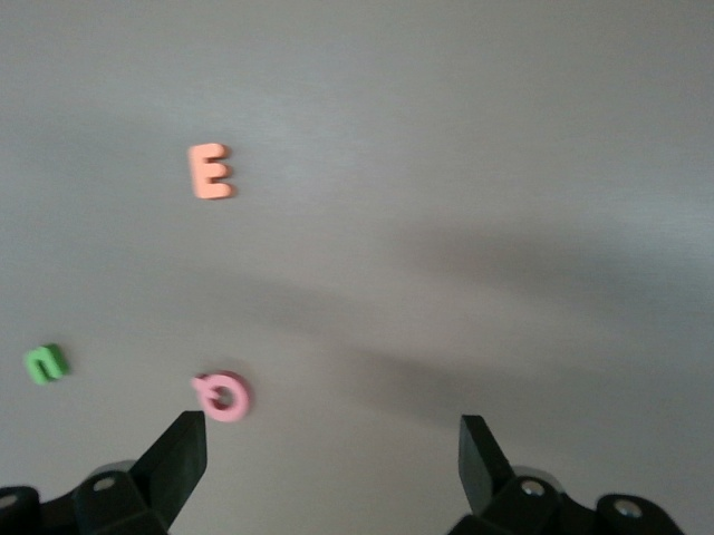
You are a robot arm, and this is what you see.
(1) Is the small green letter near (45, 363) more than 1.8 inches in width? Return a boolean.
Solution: False
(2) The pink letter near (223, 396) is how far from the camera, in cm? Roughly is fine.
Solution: Close to 29 centimeters.
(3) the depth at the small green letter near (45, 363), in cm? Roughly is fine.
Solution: Roughly 30 centimeters.
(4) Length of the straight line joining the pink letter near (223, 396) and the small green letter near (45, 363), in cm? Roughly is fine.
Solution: approx 14 centimeters
